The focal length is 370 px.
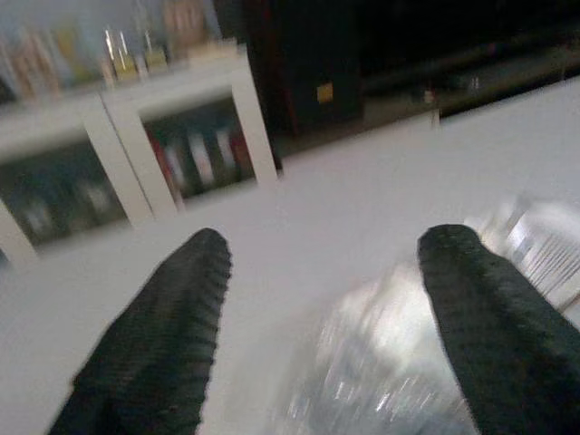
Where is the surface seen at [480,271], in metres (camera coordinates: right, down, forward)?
(0.039, 0.010, 0.075)

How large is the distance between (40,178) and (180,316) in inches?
39.78

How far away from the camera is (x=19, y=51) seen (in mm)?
956

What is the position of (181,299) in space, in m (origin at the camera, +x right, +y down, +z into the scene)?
(-0.021, 0.015, 0.071)

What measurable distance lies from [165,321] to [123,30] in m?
1.177

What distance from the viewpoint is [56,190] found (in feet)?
2.983

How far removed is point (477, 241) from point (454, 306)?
1.7cm

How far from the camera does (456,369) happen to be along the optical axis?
0.081 m

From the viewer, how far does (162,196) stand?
952mm

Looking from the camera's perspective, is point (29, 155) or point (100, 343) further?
point (29, 155)

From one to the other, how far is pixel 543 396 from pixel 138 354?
0.064 metres

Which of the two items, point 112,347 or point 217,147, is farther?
point 217,147

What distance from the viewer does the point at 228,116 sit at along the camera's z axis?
95.1 centimetres

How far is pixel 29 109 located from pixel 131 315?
0.943 metres

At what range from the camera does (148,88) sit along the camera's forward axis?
2.752 feet

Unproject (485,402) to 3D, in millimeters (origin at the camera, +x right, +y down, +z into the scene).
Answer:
(37, 35, 70)

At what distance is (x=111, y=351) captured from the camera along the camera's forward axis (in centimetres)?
6.1

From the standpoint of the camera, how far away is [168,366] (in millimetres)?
62

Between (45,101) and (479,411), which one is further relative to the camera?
(45,101)

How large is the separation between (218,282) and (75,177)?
3.183 feet

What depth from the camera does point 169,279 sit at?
77 mm
